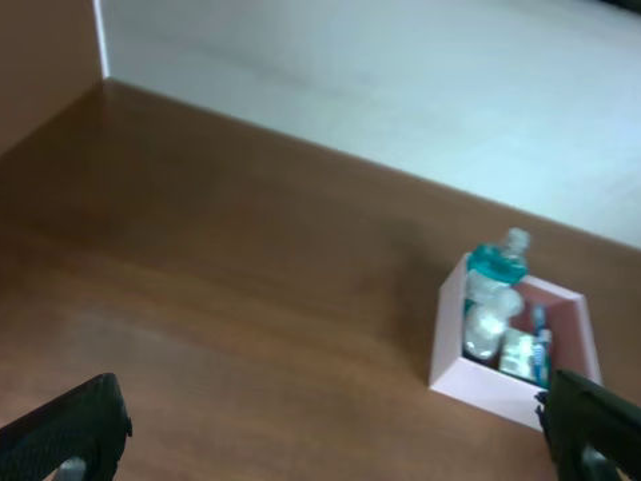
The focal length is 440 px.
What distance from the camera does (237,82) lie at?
0.864 meters

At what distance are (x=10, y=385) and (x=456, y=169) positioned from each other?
0.798 metres

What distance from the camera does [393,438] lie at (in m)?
0.525

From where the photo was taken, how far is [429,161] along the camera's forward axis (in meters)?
0.886

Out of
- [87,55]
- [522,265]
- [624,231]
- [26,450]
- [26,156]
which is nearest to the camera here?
[26,450]

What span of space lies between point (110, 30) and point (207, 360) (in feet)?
2.247

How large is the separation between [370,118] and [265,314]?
1.496 ft

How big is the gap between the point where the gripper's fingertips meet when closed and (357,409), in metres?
0.483

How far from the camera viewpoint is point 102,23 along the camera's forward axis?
0.840 metres

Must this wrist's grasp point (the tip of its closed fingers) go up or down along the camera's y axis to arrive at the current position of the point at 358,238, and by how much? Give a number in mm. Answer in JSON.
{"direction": "up", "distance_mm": 37}

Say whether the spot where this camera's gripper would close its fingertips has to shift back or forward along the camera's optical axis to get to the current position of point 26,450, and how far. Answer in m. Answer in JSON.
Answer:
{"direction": "back", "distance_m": 0.028}

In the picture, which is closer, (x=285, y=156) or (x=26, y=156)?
(x=26, y=156)

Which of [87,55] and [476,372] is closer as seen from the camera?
[476,372]

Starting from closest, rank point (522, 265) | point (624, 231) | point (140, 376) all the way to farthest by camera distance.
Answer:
point (140, 376)
point (522, 265)
point (624, 231)

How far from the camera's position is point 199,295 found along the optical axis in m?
0.604

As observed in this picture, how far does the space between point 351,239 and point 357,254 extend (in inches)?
1.27

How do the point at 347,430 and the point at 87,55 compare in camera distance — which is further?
the point at 87,55

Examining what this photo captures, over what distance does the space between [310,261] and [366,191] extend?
22.0 centimetres

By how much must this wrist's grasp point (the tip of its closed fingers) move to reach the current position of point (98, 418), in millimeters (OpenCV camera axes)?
(-47, 1, -9)

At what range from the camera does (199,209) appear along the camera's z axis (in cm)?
71.3

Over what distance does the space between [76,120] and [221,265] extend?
41.3cm

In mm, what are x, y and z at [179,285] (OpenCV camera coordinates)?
(-194, 62, 609)

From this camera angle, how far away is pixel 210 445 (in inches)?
18.91

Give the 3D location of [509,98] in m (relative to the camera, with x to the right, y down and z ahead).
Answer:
(0.339, -0.255, 0.761)

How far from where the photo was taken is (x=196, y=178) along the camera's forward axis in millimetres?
760

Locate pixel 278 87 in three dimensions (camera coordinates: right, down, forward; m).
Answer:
(-0.081, -0.299, 0.851)

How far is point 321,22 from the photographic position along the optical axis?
0.747m
